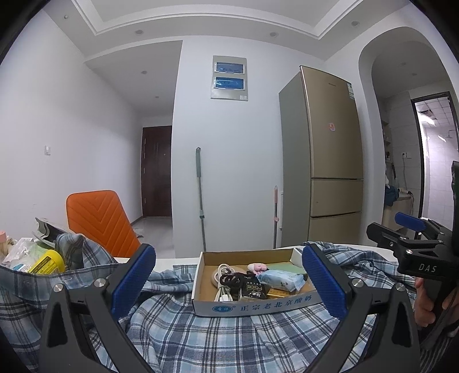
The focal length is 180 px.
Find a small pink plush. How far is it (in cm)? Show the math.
Pixel: (257, 268)
Endpoints: (247, 268), (267, 268)
Apparent size = 267 − 247 = 20 px
Physical size ≈ 4.4 cm
Distance from the camera = focal length × physical size / apparent size = 180 × 4.4 / 20 = 39.6 cm
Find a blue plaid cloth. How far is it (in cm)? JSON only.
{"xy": [174, 339], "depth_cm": 17.9}
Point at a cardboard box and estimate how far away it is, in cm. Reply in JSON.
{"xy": [204, 291], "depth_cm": 30.9}
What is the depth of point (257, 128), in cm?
144.3
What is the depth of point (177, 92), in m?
1.316
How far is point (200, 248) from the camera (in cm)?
145.9
